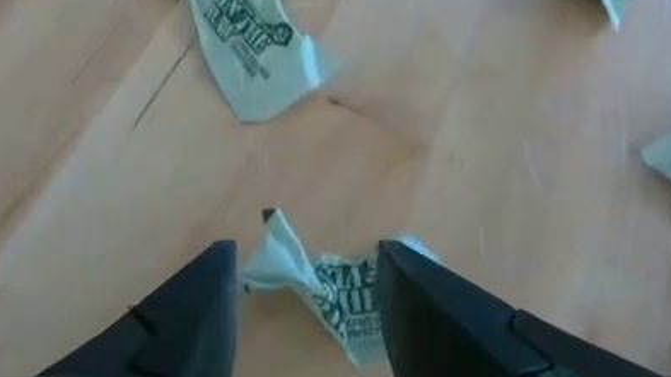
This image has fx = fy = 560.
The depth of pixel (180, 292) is 3.1 in.
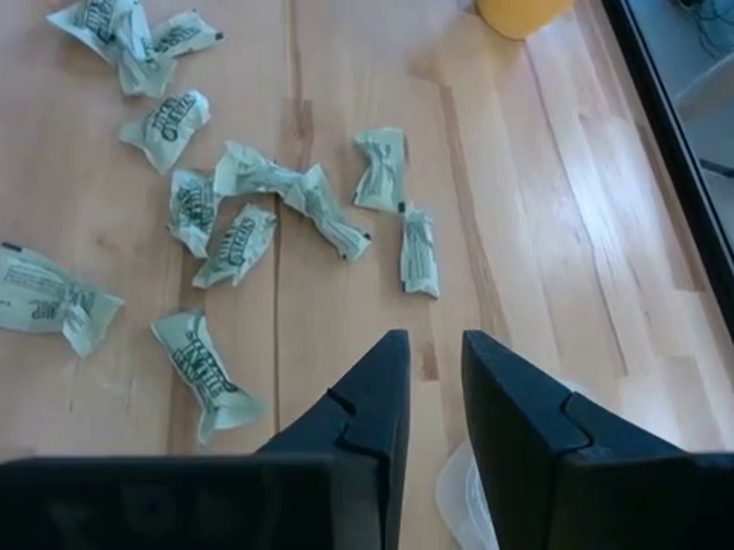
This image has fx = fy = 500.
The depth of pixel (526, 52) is 17.0 in.
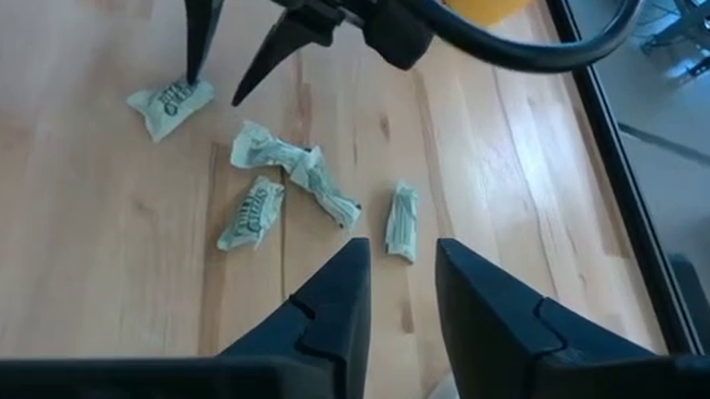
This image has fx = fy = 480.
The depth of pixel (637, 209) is 18.3 in.
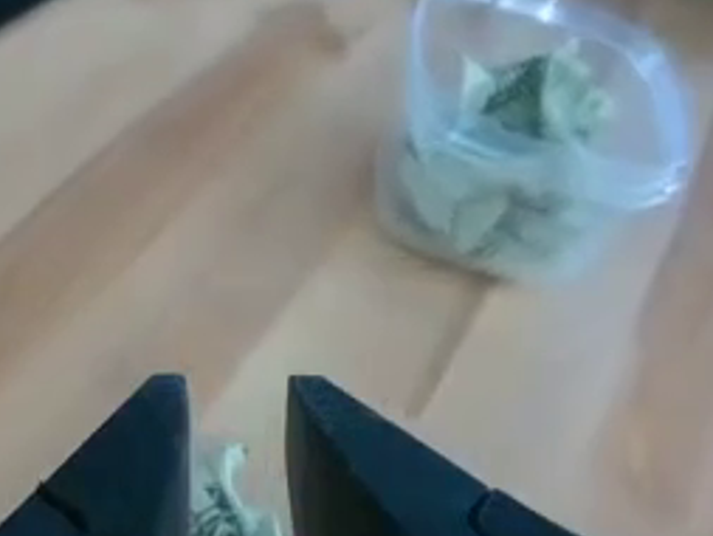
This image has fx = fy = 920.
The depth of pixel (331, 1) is 15.2 in.
